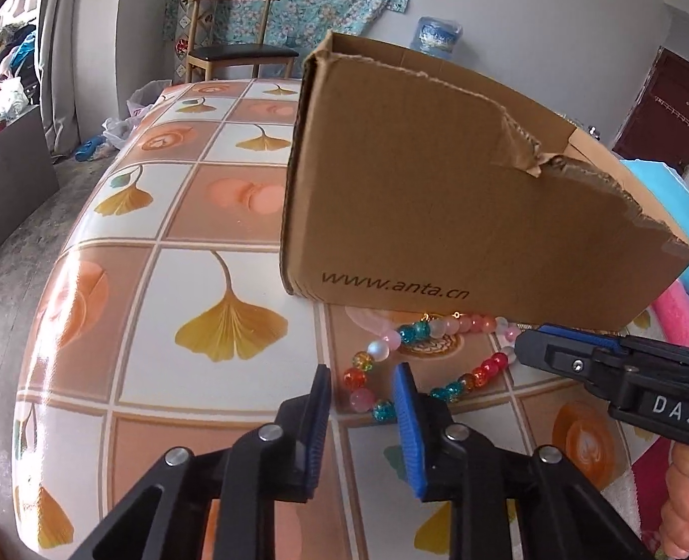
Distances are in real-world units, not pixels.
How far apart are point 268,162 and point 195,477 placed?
23.3 centimetres

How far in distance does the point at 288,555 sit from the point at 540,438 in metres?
0.138

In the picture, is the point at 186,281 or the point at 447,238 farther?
the point at 186,281

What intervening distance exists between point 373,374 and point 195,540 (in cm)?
10.4

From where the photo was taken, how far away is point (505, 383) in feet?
0.484

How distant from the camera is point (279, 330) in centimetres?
14.2

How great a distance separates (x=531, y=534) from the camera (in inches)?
1.73

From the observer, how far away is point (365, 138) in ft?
0.299

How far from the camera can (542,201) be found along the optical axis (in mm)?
104

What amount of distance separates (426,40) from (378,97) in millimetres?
1801

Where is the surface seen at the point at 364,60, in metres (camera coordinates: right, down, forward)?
(0.005, -0.062, 0.072)

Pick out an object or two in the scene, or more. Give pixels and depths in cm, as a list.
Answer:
- tiled-pattern worktop [157, 325]: 12.8 cm

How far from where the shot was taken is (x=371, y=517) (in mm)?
93

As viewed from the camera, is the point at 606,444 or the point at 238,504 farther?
the point at 606,444

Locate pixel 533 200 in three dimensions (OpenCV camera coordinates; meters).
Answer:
(0.074, -0.033, 0.104)

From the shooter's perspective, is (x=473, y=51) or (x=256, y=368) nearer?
(x=256, y=368)

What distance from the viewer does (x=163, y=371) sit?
114 millimetres

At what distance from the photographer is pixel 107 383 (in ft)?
0.333
